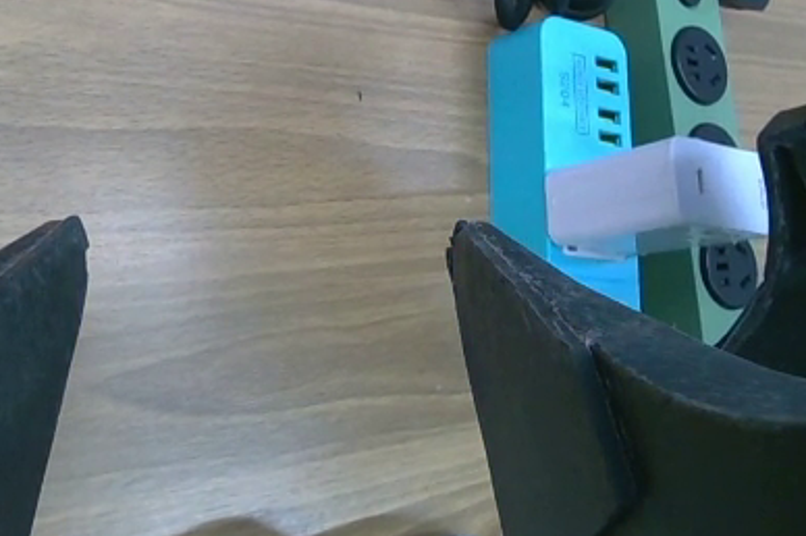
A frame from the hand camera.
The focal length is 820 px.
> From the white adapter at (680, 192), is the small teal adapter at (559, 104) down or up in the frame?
up
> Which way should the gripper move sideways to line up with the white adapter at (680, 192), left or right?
right
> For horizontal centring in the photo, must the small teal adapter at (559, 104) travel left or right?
left
